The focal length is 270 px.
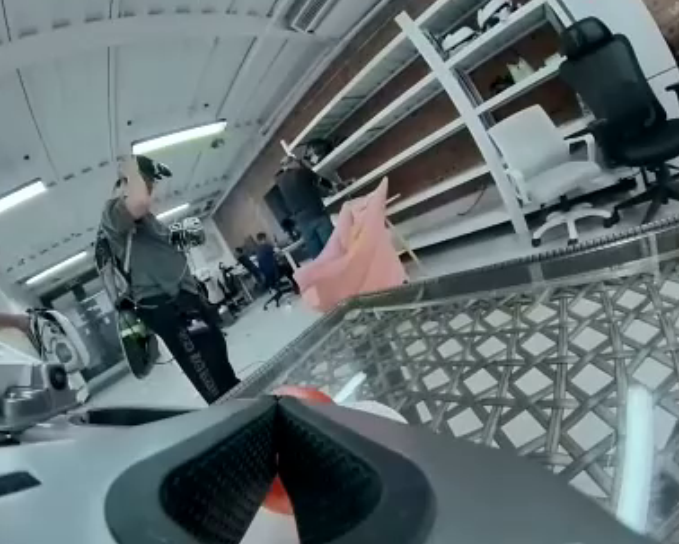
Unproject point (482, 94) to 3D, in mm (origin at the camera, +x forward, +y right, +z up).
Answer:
(2206, 1396, 1608)

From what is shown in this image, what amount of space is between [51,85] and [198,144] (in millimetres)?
2470

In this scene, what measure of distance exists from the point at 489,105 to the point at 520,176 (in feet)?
2.345

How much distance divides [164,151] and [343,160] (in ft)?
8.280

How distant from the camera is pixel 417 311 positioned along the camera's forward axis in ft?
1.244

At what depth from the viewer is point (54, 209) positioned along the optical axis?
7.827 ft

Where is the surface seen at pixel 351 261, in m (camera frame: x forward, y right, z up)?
(1.409, 0.061, 0.055)

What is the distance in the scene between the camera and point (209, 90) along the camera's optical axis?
2551mm

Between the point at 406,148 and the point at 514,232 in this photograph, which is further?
the point at 406,148

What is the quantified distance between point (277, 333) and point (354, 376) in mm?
2893

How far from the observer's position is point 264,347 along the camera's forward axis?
2.793 m

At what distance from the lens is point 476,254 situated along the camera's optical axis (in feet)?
7.363

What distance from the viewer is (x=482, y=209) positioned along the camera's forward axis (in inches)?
104.51

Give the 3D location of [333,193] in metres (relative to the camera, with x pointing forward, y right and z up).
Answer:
(3.146, -0.056, 0.928)

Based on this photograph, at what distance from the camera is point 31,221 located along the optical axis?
2185 millimetres

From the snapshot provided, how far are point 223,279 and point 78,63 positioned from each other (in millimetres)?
4416

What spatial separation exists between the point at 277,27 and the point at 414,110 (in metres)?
1.618

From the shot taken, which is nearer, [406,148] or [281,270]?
[406,148]

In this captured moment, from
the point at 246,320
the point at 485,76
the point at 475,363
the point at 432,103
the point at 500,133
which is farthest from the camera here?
the point at 246,320

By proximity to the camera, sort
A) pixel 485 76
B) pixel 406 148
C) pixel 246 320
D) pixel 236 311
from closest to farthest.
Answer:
pixel 485 76 → pixel 406 148 → pixel 246 320 → pixel 236 311

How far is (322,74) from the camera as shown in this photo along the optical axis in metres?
3.041

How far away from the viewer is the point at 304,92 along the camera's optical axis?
3.302 m

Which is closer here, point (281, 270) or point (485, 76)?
point (485, 76)
